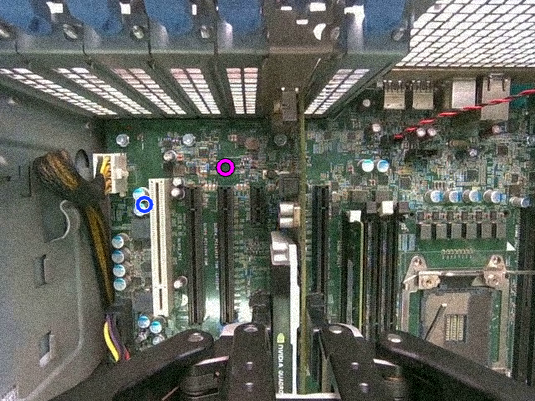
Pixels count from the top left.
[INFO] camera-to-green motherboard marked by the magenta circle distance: 21.1 cm
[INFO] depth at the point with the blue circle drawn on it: 20.5 cm
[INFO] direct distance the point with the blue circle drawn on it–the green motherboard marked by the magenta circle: 5.6 cm
